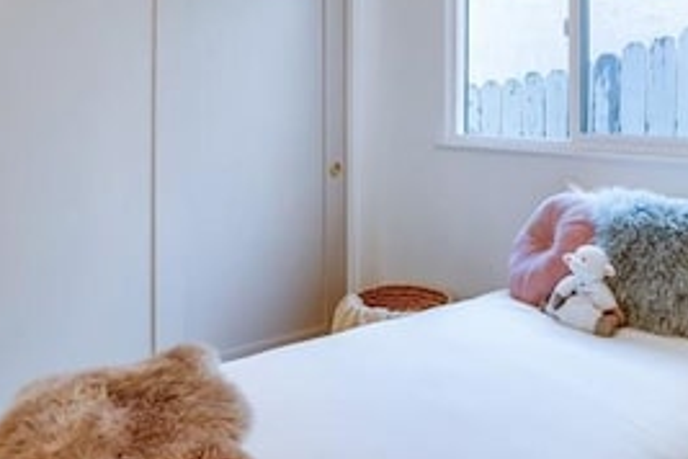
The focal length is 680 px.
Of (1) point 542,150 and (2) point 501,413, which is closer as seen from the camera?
(2) point 501,413

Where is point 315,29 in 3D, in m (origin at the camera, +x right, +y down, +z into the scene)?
(-0.13, -0.99, 3.23)

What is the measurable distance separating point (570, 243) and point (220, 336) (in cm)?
167

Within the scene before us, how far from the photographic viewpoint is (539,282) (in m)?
2.28

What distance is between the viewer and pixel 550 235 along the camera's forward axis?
7.78 feet

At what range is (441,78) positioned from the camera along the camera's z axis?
3.10 meters

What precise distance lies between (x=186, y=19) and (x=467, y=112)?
4.37 feet

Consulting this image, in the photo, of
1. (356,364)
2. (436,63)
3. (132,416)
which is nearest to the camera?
(132,416)

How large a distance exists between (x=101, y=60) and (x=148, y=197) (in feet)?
1.89

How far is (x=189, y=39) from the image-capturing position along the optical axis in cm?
288

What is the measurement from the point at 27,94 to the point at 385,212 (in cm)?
175

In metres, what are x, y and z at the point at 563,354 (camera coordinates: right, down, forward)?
(0.60, 0.32, 1.90)

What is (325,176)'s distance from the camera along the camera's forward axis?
341cm

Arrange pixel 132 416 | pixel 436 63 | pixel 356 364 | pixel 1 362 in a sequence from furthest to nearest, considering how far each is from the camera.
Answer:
pixel 436 63 → pixel 1 362 → pixel 356 364 → pixel 132 416

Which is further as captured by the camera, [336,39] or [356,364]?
[336,39]

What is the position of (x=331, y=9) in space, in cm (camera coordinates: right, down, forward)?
(-6, -111, 325)

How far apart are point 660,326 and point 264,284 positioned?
1.83 m

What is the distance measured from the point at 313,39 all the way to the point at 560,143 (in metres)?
1.30

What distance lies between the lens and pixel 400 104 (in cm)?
333

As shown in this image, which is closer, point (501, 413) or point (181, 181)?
point (501, 413)

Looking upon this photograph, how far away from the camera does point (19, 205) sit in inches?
101

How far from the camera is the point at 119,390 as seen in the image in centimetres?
159

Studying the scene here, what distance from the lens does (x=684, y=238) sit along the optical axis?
6.42 ft
